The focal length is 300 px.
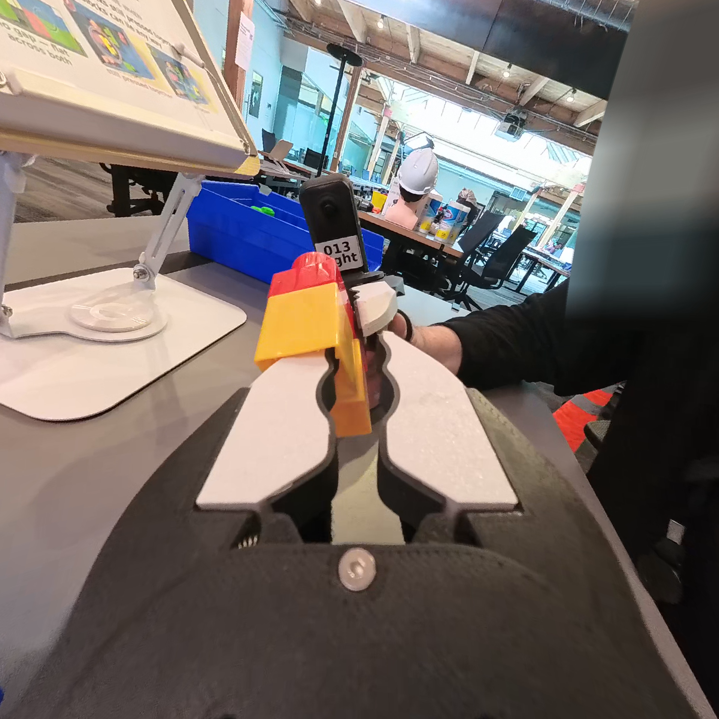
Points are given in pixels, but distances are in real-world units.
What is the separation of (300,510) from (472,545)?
3.7 cm

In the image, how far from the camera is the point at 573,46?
2967 millimetres

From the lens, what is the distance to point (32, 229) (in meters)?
0.385

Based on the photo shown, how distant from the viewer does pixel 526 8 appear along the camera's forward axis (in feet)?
9.649

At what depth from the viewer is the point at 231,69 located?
3.437 m

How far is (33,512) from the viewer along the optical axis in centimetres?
15.4

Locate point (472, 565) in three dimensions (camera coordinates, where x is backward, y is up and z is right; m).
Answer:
(-0.049, -0.034, 0.019)

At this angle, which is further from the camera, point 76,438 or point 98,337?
point 98,337

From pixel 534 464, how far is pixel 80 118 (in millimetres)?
251

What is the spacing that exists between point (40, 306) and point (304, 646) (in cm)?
37.0

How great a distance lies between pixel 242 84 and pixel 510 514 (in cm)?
503.4

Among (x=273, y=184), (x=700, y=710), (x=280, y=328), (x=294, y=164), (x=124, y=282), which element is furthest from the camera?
(x=294, y=164)

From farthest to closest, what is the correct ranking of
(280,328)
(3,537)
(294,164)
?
(294,164)
(3,537)
(280,328)

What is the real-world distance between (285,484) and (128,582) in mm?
29

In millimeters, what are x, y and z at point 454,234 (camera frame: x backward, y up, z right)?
(-1824, 755, 576)

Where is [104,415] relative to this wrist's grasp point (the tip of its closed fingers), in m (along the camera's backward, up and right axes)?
(-0.068, -0.049, -0.177)

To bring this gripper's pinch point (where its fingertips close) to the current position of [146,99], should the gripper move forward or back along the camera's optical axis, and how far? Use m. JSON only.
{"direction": "forward", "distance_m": 0.073}

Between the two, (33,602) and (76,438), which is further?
(76,438)

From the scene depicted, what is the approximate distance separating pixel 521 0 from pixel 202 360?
4.693 metres

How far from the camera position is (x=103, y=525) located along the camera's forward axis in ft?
0.523

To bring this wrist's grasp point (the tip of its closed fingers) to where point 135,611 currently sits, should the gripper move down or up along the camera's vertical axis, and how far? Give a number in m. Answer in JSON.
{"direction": "down", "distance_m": 0.050}

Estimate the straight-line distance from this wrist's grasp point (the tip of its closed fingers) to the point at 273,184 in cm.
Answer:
363.6

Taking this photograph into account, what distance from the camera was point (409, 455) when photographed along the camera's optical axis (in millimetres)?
72

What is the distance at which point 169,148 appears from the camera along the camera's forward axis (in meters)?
0.214

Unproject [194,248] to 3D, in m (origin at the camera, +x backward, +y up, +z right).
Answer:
(-0.482, 0.178, -0.264)

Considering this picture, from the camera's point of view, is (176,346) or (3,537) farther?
(176,346)

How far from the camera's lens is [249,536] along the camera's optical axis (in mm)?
61
